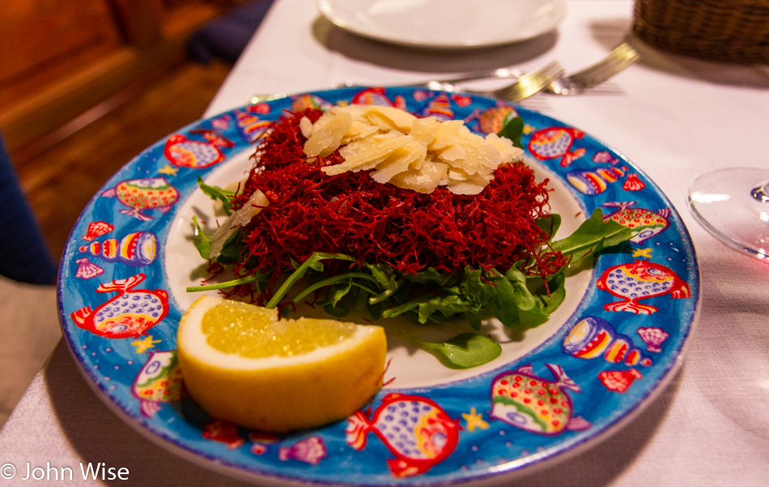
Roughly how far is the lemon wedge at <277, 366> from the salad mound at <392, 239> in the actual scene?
10.1 centimeters
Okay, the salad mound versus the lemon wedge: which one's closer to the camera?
The lemon wedge
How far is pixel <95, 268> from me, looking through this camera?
27.5 centimeters
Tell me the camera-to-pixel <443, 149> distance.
30.4 centimeters
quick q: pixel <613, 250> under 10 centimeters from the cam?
No
